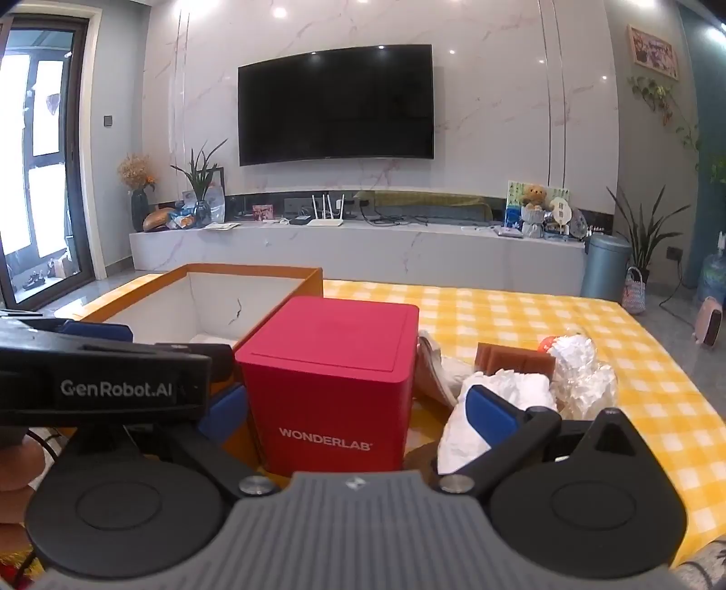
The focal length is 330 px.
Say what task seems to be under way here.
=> A hand-held gripper seems to be picking up a crumpled white item from a cluttered table, perhaps to tidy it.
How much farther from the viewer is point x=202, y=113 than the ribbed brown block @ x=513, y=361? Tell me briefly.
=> By about 1.67 m.
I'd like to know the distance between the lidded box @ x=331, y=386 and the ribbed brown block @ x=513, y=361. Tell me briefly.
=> ~0.18 m
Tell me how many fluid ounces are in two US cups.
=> Two US cups hold 16 US fluid ounces.
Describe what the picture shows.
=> A black gripper with blue pads reaches over a table with a yellow checked cloth, a red box, an open box and crumpled wrappings, in a living room with a wall-mounted TV and potted plants.
